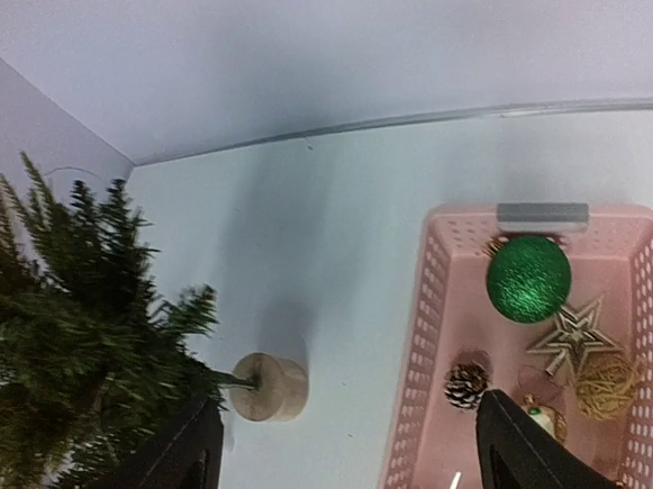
For the pink basket @ x=433, y=288 to get to the star, it must be dragged across the image to the right.
camera-frame move from the pink basket @ x=433, y=288 to the green ball @ x=528, y=278: 2.7 inches right, 0.6 inches up and 2.2 inches back
Sliding the pink basket @ x=433, y=288 over to the pine cone would move it in the image in this vertical direction: down.
Horizontal centring requires the pine cone to move toward the left.
